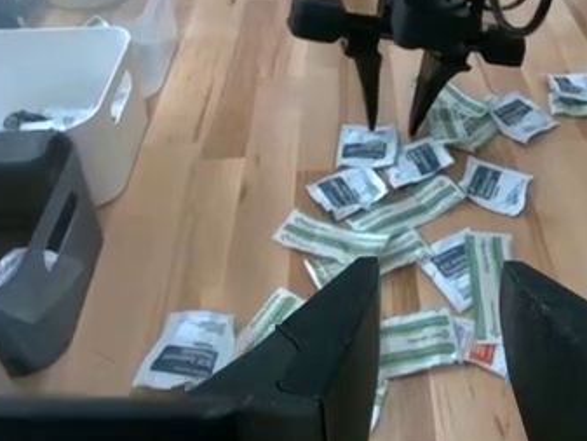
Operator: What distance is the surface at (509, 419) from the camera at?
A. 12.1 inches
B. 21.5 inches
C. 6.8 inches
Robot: A
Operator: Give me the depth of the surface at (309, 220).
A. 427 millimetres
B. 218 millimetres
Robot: A
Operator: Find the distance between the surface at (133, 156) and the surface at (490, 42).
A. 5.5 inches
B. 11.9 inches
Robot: B
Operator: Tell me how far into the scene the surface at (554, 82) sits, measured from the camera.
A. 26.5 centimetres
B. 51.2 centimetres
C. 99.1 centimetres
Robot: B
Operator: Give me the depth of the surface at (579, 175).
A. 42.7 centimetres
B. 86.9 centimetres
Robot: A
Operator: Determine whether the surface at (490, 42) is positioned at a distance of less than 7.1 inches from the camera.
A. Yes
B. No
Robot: B
